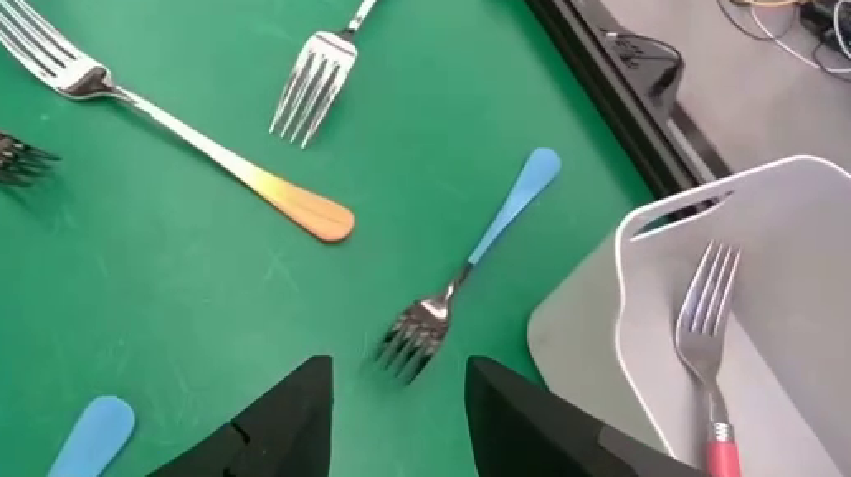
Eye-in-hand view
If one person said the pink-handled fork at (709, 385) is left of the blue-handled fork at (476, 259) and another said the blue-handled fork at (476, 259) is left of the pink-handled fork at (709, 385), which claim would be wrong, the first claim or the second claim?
the first claim
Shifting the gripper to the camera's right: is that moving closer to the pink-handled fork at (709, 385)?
yes
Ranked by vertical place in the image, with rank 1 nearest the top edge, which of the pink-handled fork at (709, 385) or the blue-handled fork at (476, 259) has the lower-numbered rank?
the blue-handled fork
